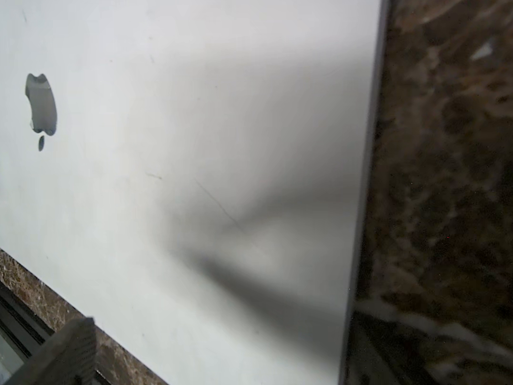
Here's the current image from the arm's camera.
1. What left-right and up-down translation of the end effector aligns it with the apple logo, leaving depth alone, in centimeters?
left: 9.7; up: 3.7
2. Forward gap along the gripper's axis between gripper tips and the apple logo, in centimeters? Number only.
10.2
